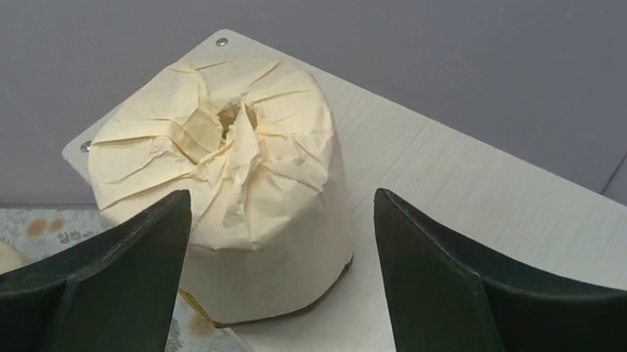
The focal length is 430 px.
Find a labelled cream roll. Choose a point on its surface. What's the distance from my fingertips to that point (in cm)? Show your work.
Where the fingertips would meet: pixel (281, 199), depth ≈ 14.9 cm
Labelled cream roll: pixel (237, 131), depth ≈ 18.0 cm
Forward = object depth - fingertip depth = 18.0 - 14.9 = 3.1 cm
Right of the fingertips ≈ -1.9 cm
Down from the fingertips ≈ -2.5 cm
Straight-line distance = √(forward² + right² + down²) = √(3.1² + (-1.9)² + (-2.5)²) = 4.4 cm
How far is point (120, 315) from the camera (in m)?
0.087
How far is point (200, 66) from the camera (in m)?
0.219
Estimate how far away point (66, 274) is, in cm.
7.5
